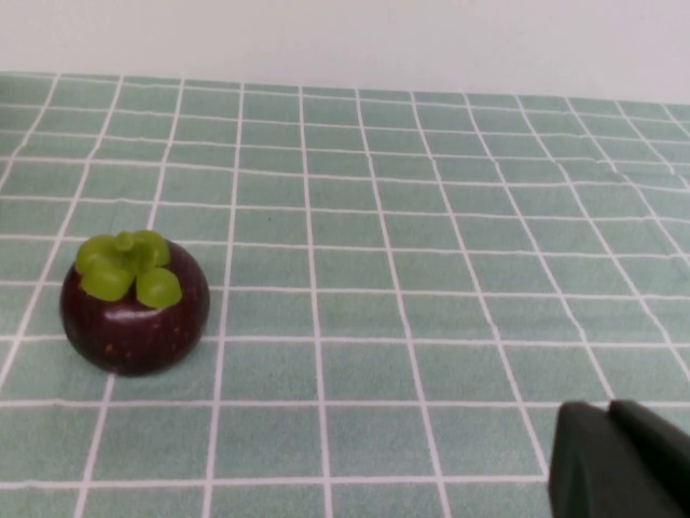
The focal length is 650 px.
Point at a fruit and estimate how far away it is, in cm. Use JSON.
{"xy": [135, 297], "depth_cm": 27.5}
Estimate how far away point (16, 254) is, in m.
0.368
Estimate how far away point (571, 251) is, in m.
0.427
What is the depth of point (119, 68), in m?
0.540
